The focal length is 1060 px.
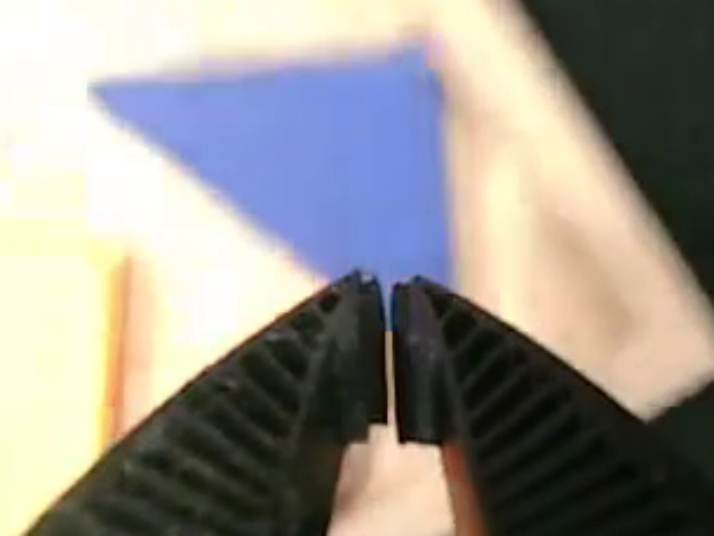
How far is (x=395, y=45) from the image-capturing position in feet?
0.471

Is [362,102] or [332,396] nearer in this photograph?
[332,396]

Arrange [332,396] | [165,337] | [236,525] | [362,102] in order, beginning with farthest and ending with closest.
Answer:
[165,337] > [362,102] > [332,396] > [236,525]

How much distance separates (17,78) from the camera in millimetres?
149

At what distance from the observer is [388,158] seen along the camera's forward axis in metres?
0.146

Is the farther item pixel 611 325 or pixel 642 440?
pixel 611 325

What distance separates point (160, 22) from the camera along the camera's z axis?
0.145 m

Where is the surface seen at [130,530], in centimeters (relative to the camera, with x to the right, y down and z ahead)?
(-1.9, 2.2, 9.4)

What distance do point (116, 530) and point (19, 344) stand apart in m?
0.077

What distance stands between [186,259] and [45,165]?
0.077ft

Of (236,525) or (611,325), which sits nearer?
(236,525)

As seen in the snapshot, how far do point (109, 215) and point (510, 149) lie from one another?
0.191ft

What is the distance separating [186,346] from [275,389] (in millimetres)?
55

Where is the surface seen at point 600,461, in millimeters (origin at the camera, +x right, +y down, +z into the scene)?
(22, 18, 99)

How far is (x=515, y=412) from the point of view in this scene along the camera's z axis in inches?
4.18

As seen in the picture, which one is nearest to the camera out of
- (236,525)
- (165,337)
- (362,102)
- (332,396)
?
(236,525)

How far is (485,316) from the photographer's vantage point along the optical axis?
122mm

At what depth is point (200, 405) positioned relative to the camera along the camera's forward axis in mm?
109

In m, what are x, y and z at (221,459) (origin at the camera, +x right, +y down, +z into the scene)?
(-0.012, 0.017, 0.102)

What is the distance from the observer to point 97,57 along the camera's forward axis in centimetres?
14.8

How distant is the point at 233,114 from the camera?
0.480 ft

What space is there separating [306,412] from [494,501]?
21 mm

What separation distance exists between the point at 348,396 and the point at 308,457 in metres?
0.017
